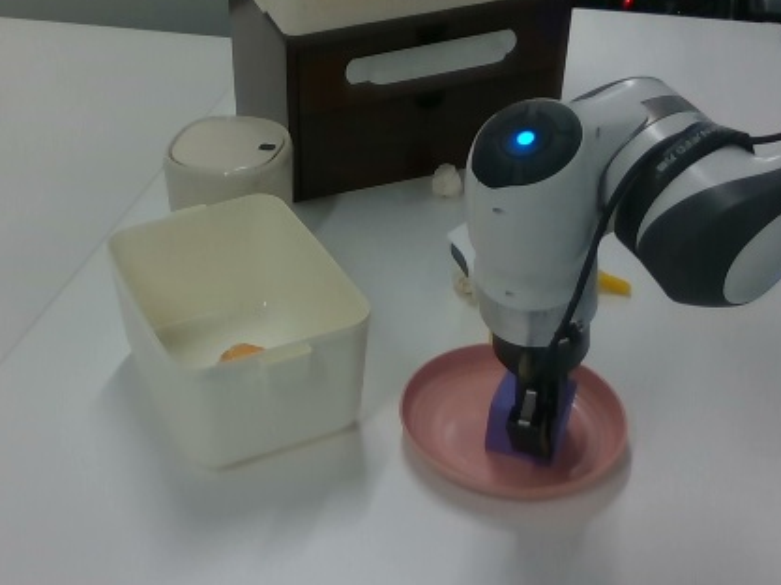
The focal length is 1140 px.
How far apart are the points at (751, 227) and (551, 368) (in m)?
0.214
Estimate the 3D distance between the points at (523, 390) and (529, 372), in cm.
2.8
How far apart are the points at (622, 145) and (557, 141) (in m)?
0.064
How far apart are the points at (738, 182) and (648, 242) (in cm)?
6.5
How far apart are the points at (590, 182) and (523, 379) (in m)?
0.203
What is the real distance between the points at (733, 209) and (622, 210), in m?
0.077
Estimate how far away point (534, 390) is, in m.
0.894
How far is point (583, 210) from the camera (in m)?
0.741
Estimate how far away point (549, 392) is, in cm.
90.7
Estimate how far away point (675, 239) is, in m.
0.714
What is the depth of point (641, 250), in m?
0.747
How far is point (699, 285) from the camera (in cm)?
71.6
